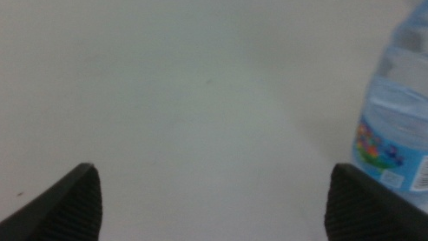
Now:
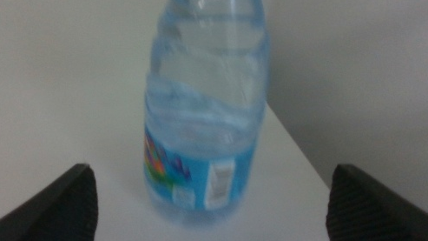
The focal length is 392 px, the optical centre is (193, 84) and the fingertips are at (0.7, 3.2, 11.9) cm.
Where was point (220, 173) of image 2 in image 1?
out of view
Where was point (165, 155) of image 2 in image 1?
[380, 142]
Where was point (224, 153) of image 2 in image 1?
out of view
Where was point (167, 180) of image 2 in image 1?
[378, 162]
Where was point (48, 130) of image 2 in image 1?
[267, 107]
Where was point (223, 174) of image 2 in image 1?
out of view
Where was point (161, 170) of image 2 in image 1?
[373, 153]
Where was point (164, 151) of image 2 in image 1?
[380, 139]
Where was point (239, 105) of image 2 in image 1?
out of view
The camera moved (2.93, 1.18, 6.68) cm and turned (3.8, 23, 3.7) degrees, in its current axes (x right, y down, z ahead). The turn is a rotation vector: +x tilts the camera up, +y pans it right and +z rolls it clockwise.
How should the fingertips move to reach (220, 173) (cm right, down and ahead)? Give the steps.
In image 1: out of view, so can't triangulate
Depth ≈ 19.9 cm
Right of the camera = (x − centre x) × depth / focal length = (220 − 193) × 19.9 / 392 = 1.4 cm
Down from the camera = (y − centre y) × depth / focal length = (173 − 84) × 19.9 / 392 = 4.5 cm
From the fingertips = (right, down, depth) − fingertips = (1.4, 4.5, 19.9) − (0.7, 3.2, 11.9) = (0.7, 1.3, 8.0) cm
Between the fingers? no
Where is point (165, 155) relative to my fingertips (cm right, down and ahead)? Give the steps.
In image 1: (380, 142)
Lens distortion: small
Without the rotation = (380, 142) rotated by (-3.8, -23, -3.7) degrees = (215, 156)
Parallax in x = 215 − 165 = 50 px
Pixels from centre = 215 − 193 = 22 px
Depth = (focal length × move right − pixels from centre × move ahead) / parallax = (392 × 2.93 − 22 × 6.68) / 50 = (1148.56 − 146.96) / 50 = 1001.6 / 50 = 20.0 cm
Right of the camera = (x − centre x) × depth / focal length = (165 − 193) × 20.0 / 392 = -1.4 cm
Down from the camera = (y − centre y) × depth / focal length = (155 − 84) × 20.0 / 392 = 3.6 cm
From the fingertips = (right, down, depth) − fingertips = (-1.4, 3.6, 20.0) − (0.7, 3.2, 11.9) = (-2.1, 0.4, 8.1) cm
Between the fingers? no
